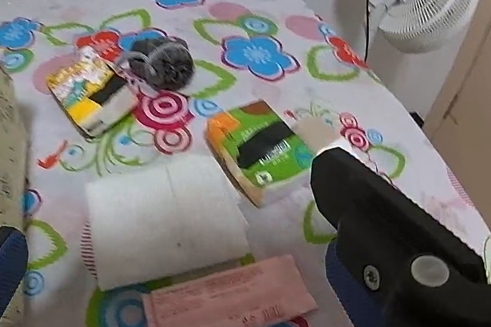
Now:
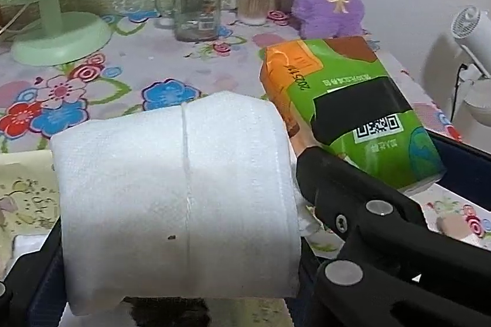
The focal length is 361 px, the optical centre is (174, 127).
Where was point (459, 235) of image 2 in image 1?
[321, 144]
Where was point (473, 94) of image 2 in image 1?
[388, 19]
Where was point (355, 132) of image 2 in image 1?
moved
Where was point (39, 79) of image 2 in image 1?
out of view
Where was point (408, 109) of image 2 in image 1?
moved
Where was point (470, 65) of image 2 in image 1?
out of view
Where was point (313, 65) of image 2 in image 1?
moved
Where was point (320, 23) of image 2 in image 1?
out of view
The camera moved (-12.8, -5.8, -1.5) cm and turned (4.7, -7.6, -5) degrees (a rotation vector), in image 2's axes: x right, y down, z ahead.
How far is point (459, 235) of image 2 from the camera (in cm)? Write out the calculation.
In image 1: (321, 144)
Lens distortion: too large to triangulate
Depth ≈ 24.9 cm
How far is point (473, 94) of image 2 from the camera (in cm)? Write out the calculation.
In image 1: (388, 19)
Lens distortion: too large to triangulate
Depth ≈ 61.7 cm
